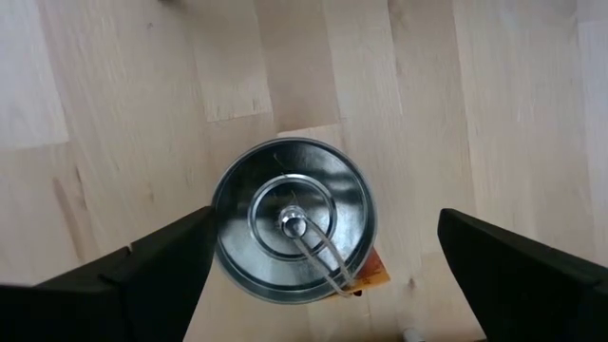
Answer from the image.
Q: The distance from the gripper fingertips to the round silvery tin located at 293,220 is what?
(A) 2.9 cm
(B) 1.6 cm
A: A
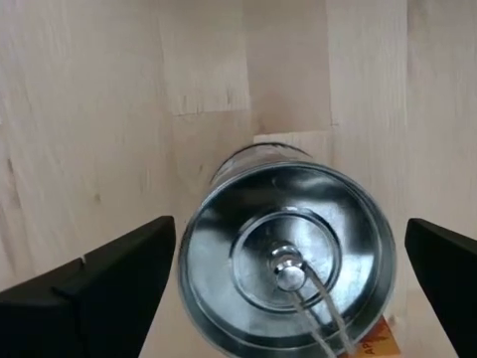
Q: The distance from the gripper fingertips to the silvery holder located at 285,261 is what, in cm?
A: 0.9 cm
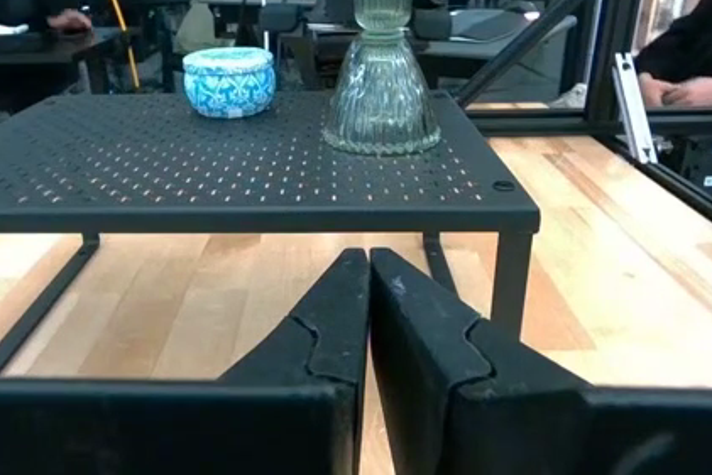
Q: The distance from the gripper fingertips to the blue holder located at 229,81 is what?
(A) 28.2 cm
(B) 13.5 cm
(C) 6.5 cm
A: A
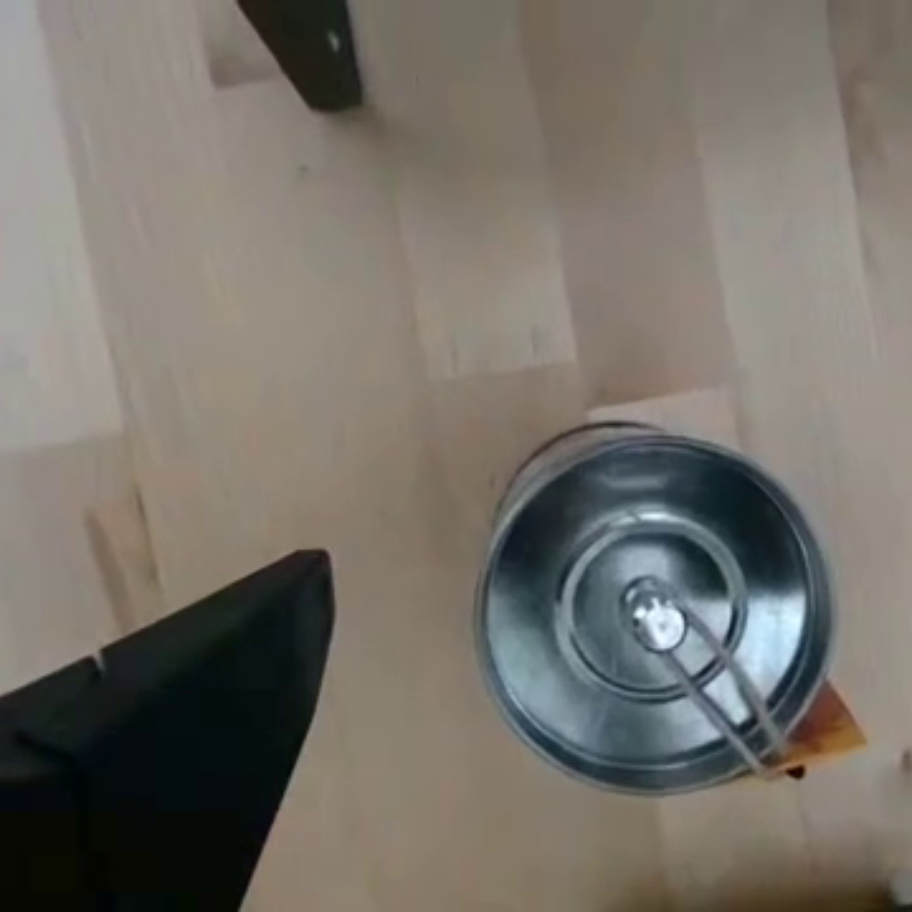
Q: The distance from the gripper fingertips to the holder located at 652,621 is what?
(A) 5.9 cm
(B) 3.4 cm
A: A
